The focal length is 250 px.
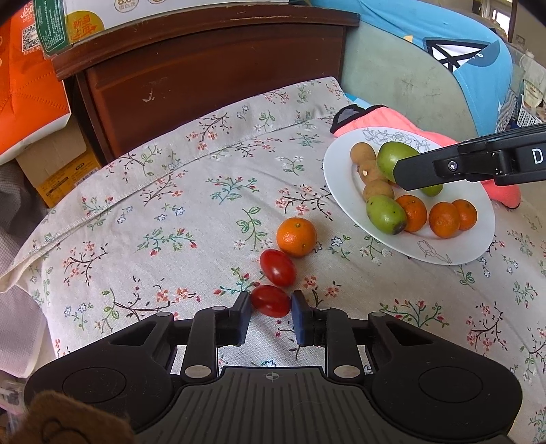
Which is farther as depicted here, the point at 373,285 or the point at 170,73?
the point at 170,73

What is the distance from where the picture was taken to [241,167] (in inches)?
10.64

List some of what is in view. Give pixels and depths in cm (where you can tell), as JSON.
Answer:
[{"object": "dark wooden cabinet", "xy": [205, 78], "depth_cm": 27.5}, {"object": "red cherry tomato", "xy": [271, 300], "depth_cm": 15.6}, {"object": "floral cloth", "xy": [171, 219], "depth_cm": 22.4}, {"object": "orange box", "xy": [27, 85]}, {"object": "blue cushion", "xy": [461, 51]}, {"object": "plate", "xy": [454, 253], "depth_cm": 18.1}]

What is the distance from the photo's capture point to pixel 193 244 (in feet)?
0.670

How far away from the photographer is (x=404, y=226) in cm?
18.5

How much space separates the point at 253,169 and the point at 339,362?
0.230m

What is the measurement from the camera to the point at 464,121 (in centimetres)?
30.4

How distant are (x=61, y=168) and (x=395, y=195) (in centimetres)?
49.4

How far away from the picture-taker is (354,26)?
1.158 feet

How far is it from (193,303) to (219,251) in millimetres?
49

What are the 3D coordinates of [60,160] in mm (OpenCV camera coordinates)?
(-344, -122, 289)

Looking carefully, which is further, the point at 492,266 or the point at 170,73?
the point at 170,73

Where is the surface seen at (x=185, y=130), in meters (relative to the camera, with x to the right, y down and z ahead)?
(-0.104, -0.125, 0.270)

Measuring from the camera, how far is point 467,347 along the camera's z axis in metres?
0.140

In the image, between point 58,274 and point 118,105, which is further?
point 118,105

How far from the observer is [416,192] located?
236mm

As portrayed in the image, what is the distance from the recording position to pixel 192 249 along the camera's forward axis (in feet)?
0.662

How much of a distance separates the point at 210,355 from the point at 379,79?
517 millimetres
